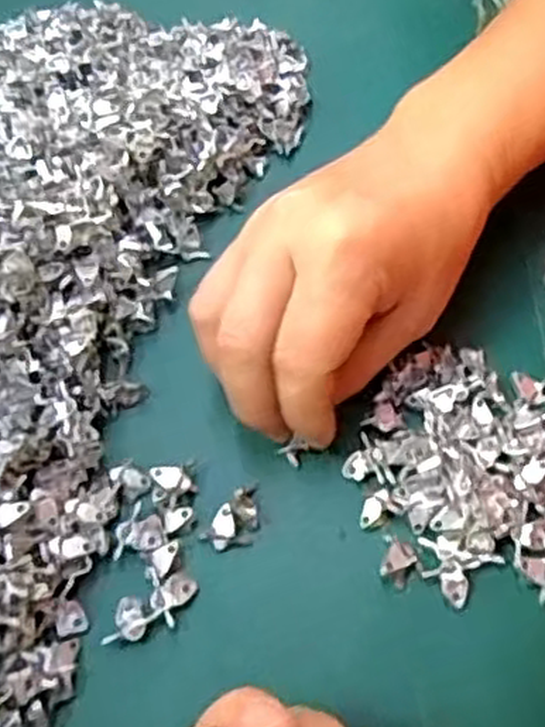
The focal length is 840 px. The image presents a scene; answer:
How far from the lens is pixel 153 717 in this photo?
277 mm

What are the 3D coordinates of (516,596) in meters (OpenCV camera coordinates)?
(0.080, 0.073, 0.277)

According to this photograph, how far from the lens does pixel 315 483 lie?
30.0cm

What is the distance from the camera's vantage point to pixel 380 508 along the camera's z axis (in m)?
0.29

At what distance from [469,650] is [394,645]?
2.4 centimetres

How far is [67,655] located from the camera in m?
0.28

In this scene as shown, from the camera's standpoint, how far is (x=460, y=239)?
0.904 feet

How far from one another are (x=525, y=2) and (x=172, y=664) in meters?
0.27

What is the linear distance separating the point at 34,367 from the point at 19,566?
6.7 centimetres

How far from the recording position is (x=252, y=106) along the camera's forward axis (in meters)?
0.36

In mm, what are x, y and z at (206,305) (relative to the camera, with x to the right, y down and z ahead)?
(-20, -21, 279)

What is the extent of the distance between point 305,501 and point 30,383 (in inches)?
4.01

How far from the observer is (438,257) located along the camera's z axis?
27.0 centimetres

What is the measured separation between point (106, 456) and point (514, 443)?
0.466ft

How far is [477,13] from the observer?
39.5 centimetres

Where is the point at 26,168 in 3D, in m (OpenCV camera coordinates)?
(-0.091, -0.075, 0.319)

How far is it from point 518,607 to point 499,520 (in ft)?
0.09

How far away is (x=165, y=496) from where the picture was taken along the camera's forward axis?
11.70 inches
